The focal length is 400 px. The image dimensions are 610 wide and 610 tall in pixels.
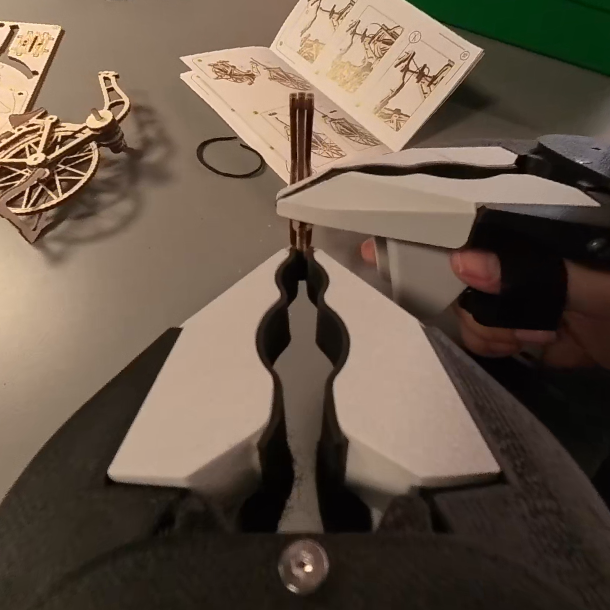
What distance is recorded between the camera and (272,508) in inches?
6.91

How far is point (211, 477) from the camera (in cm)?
6.5

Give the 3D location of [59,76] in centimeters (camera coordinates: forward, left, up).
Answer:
(30.7, 19.0, 17.7)

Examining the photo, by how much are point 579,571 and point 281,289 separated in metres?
0.080

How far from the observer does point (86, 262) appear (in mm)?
227

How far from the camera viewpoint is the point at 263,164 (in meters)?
0.281

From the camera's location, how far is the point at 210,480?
65 mm

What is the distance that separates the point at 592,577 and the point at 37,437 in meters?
0.201

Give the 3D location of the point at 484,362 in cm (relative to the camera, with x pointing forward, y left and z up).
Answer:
(22.7, -10.1, -3.2)

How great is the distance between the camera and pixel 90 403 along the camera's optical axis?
77mm

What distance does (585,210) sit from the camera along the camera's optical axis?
122mm

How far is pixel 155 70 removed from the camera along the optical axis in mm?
323

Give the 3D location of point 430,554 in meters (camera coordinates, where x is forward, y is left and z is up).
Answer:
(0.052, -0.016, -0.032)

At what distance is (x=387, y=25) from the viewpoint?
303 mm

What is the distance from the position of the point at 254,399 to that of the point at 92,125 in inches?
9.24
